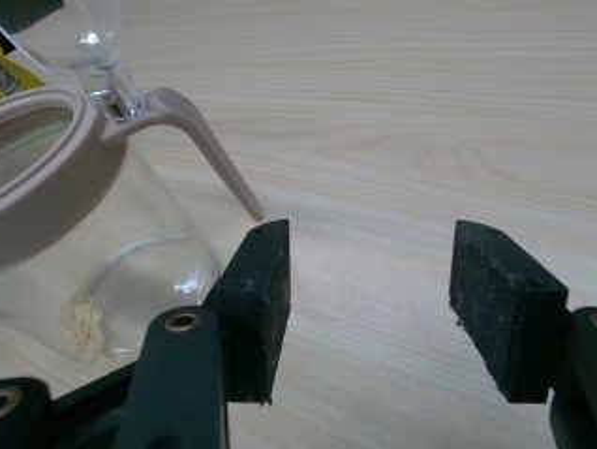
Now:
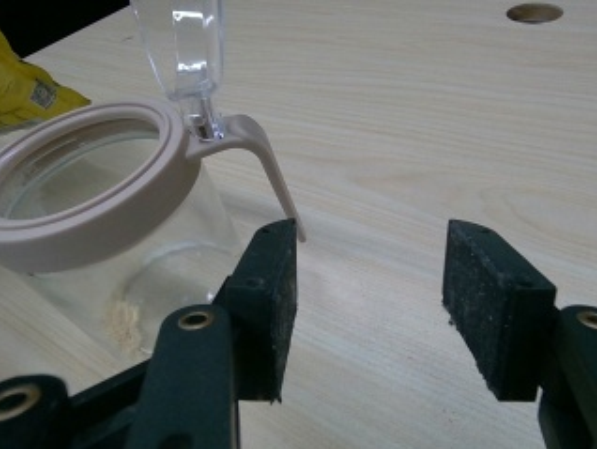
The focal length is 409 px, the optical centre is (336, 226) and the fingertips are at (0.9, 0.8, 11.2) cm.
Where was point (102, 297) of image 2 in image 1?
[58, 300]
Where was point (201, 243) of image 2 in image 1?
[165, 237]
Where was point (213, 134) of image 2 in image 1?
[129, 112]
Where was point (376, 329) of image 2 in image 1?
[343, 305]
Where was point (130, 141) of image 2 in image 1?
[57, 133]
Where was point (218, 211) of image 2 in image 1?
[162, 197]
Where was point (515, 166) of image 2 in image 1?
[487, 117]
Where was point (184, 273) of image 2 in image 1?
[147, 268]
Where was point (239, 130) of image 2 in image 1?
[159, 105]
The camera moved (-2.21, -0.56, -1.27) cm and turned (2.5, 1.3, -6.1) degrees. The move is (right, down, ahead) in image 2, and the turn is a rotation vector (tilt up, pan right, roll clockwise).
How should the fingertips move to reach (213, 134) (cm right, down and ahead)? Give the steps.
Match in image 1: (129, 112)
Lens distortion: small
Without the rotation = (129, 112) rotated by (-2.5, -1.3, 6.1) degrees = (132, 108)
Parallax in x = 132 - 213 = -81 px
Pixels from centre = 132 - 336 = -204 px
Depth = (focal length × move right - pixels from centre × move ahead) / parallax = (409 × (-2.21) - (-204) × (-1.27)) / (-81) = (-903.89 - 259.08) / (-81) = -1162.97 / (-81) = 14.4 cm
Right of the camera = (x - centre x) × depth / focal length = (213 - 336) × 14.4 / 409 = -4.3 cm
Down from the camera = (y - centre y) × depth / focal length = (134 - 226) × 14.4 / 409 = -3.2 cm
From the fingertips = (right, down, depth) - fingertips = (-4.3, -3.2, 14.4) - (0.9, 0.8, 11.2) = (-5.2, -4.0, 3.2) cm
Between the fingers? no
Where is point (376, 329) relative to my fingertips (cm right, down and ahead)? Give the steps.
Match in image 1: (343, 305)
Lens distortion: small
Without the rotation = (343, 305) rotated by (-2.5, -1.3, 6.1) degrees = (324, 323)
Parallax in x = 324 - 376 = -52 px
Pixels from centre = 324 - 336 = -12 px
Depth = (focal length × move right - pixels from centre × move ahead) / parallax = (409 × (-2.21) - (-12) × (-1.27)) / (-52) = (-903.89 - 15.24) / (-52) = -919.13 / (-52) = 17.7 cm
Right of the camera = (x - centre x) × depth / focal length = (376 - 336) × 17.7 / 409 = 1.7 cm
Down from the camera = (y - centre y) × depth / focal length = (329 - 226) × 17.7 / 409 = 4.5 cm
From the fingertips = (right, down, depth) - fingertips = (1.7, 4.5, 17.7) - (0.9, 0.8, 11.2) = (0.8, 3.7, 6.5) cm
Between the fingers? no
